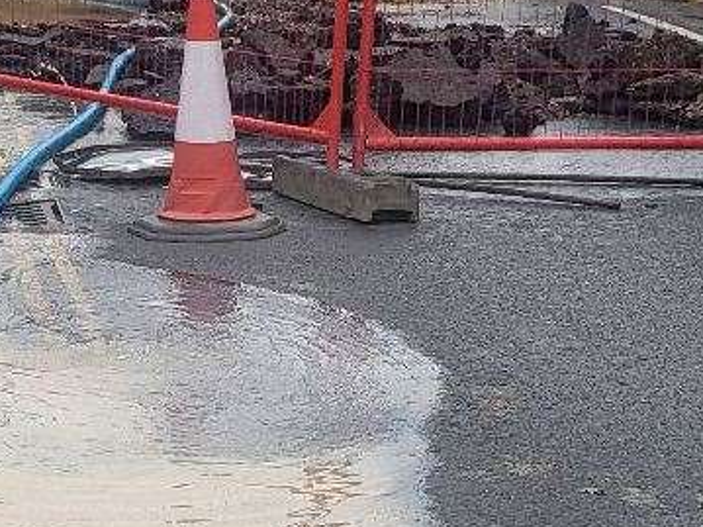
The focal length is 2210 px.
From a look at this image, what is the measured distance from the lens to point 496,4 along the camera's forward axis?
15.5 meters

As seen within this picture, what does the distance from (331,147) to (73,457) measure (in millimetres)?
3656

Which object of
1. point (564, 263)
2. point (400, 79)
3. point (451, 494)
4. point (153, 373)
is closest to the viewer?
point (451, 494)

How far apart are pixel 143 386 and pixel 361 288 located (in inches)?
59.1

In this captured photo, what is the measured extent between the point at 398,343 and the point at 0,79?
13.2 ft

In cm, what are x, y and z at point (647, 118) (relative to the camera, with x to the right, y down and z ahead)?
(151, -74, 1130)

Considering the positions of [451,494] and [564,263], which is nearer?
[451,494]

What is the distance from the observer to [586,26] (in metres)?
12.7

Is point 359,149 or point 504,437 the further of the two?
point 359,149

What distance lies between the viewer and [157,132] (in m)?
10.3

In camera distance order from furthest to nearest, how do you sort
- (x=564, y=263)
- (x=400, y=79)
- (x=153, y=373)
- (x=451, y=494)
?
(x=400, y=79) > (x=564, y=263) > (x=153, y=373) > (x=451, y=494)

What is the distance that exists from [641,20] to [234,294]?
9050mm

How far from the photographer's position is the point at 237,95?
10.1 metres

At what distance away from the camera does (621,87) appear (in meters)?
11.5

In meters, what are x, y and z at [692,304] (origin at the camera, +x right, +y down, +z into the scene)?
(1.15, 0.14, 7.48)

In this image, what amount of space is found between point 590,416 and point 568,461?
0.44 meters

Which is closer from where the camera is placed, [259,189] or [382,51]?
[259,189]

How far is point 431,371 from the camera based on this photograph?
6.47 meters

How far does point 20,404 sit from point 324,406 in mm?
826

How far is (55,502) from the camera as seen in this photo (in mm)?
5128

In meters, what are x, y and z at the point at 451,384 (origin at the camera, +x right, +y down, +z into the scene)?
(0.29, 0.35, 6.33)

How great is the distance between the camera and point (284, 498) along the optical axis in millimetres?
5242

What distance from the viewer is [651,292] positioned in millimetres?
7622
